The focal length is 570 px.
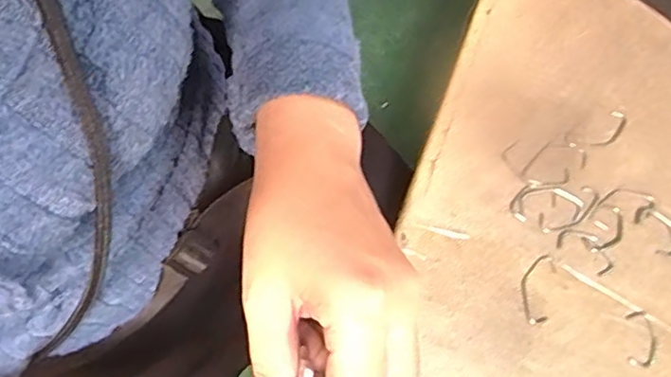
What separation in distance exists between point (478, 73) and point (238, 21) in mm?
166

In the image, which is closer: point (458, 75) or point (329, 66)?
point (329, 66)

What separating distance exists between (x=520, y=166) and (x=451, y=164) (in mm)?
42

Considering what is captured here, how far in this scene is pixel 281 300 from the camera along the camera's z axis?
22.5cm

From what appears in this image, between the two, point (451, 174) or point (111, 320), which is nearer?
point (111, 320)

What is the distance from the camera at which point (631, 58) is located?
1.206 ft

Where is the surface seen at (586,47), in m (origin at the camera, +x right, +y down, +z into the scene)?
(0.161, -0.090, 0.370)

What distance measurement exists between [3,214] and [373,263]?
0.395ft

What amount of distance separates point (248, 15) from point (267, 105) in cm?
5.1

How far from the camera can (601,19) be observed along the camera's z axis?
374 mm

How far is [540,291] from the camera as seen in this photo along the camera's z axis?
334 mm

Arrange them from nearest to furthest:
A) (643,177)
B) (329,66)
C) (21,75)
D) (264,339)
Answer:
(21,75) → (264,339) → (329,66) → (643,177)

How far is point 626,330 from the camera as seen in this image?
32.7 centimetres

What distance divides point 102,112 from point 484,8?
283 mm

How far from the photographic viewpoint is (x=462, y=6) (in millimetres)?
1459

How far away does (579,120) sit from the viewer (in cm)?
35.9

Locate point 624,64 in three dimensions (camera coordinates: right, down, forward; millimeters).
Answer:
(184, -79, 367)

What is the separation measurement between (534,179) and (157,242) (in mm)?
222

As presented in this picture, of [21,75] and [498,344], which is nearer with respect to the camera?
[21,75]

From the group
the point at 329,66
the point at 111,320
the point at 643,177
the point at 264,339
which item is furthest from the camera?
the point at 643,177

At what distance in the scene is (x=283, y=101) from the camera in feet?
0.80

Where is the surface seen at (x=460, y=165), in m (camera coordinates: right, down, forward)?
(0.077, -0.014, 0.353)

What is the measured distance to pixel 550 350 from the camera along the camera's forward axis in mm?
327
